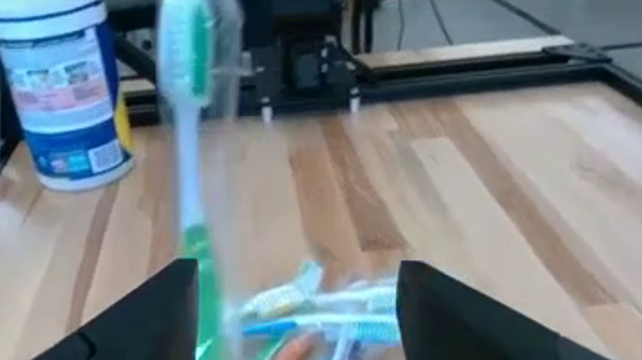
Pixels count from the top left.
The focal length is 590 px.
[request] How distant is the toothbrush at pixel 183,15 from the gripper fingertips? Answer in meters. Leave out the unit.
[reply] 0.075
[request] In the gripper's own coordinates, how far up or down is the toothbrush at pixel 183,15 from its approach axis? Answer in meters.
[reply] up: 0.044
